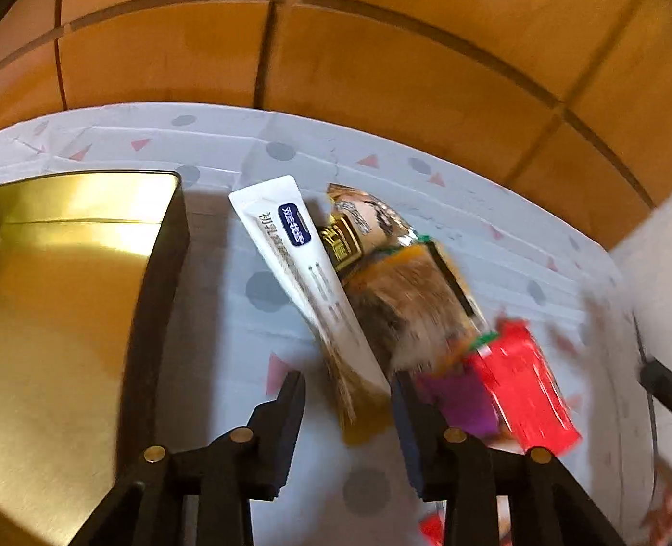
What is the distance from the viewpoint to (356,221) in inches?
8.24

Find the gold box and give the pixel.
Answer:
(66,301)

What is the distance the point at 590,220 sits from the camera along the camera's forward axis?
41.5 cm

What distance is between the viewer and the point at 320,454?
0.479 feet

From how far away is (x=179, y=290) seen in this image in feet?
0.584

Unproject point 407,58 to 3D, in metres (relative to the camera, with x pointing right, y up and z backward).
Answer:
(0.081, 0.261, -0.280)

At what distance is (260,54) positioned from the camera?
288 mm

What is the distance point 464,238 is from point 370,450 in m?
0.224

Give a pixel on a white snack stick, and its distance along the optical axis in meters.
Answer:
(301, 272), 0.173 meters

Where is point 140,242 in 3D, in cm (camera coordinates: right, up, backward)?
(-14.2, 2.5, -18.1)

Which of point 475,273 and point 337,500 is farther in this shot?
point 475,273

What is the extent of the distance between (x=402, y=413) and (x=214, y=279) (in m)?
0.152

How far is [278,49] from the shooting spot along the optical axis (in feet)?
0.929

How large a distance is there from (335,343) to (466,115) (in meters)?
0.349

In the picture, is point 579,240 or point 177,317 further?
point 579,240

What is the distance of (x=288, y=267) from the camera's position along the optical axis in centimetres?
17.1

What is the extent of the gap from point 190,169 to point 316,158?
0.411 feet

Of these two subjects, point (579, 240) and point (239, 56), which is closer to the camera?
point (239, 56)

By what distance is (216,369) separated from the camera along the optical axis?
15.8 centimetres
